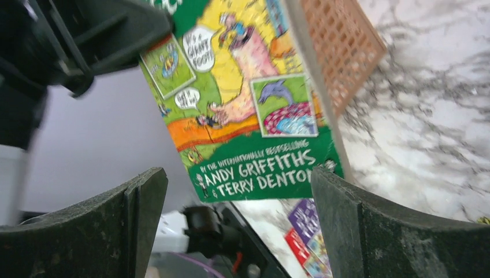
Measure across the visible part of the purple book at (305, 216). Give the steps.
True size ≈ 5.7 cm
Endpoints: (297, 204), (316, 233)
Apparent size = √((316 − 297)² + (233 − 204)²) = 35 px
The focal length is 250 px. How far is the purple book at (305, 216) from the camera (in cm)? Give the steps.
Distance from the camera = focal length × true size / apparent size = 250 × 5.7 / 35 = 40.7 cm
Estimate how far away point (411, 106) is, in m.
0.41
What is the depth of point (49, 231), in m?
0.06
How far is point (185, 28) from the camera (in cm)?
16.3
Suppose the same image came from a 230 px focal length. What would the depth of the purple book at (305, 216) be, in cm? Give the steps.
Distance from the camera = focal length × true size / apparent size = 230 × 5.7 / 35 = 37.5 cm
